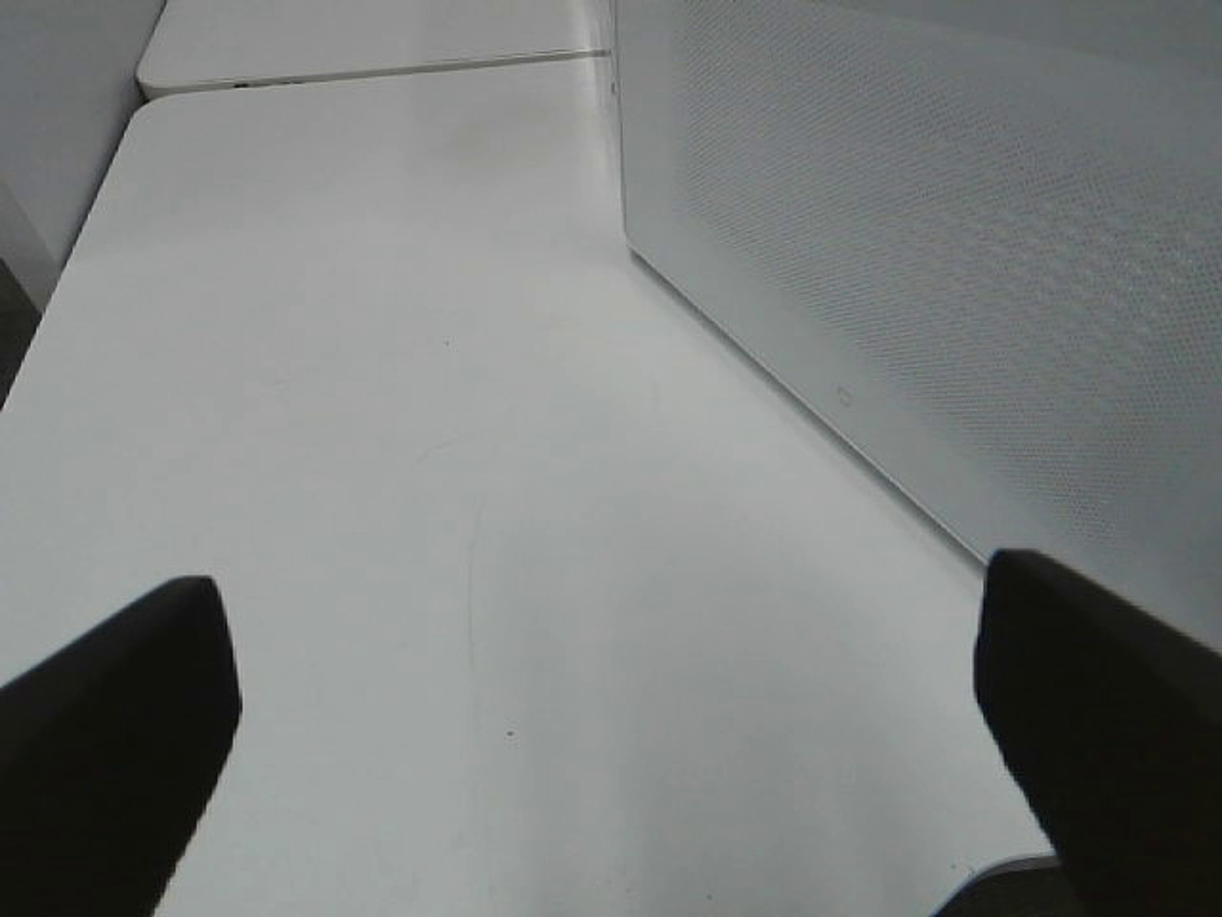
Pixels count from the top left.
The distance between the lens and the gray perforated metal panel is 317 mm.
